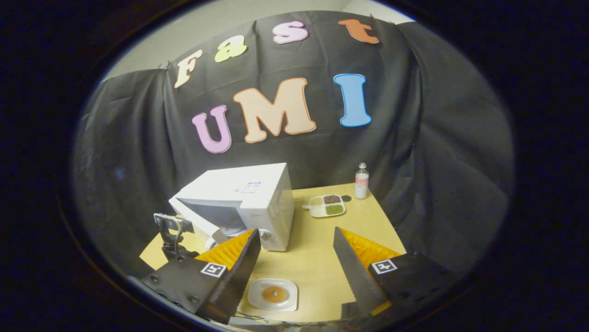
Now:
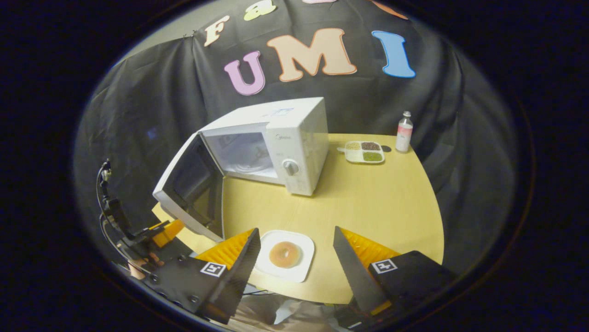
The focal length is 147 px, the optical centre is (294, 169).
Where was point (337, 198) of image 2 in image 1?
[308, 250]
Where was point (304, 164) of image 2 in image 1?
[275, 231]
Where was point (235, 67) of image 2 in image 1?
[202, 121]
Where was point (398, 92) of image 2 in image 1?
[355, 141]
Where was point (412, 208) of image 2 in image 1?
hidden
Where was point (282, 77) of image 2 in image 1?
[247, 138]
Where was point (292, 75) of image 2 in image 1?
[256, 136]
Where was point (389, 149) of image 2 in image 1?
[349, 198]
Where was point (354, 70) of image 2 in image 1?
[314, 127]
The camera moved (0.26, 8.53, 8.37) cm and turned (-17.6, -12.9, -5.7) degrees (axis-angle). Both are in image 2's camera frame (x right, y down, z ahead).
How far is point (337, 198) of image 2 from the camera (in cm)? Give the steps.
In image 1: (308, 250)
Lens distortion: too large to triangulate
Estimated depth ≈ 40.3 cm
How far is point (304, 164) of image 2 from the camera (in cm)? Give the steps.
In image 1: (275, 231)
Lens distortion: too large to triangulate
Estimated depth ≈ 34.3 cm
